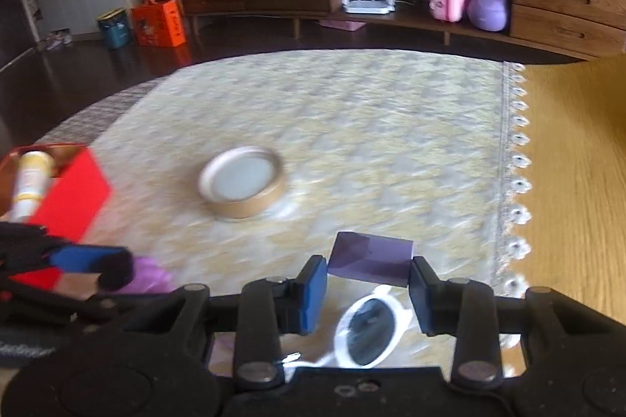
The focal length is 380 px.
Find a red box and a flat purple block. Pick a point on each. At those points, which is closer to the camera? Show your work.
Red box: pixel (71, 196), depth ≈ 28.0 cm
Flat purple block: pixel (371, 255), depth ≈ 14.8 cm
Comparison: 14.8 < 28.0
Closer to the camera: flat purple block
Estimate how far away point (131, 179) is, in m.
0.35
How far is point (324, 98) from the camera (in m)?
0.44
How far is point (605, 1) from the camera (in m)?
1.10
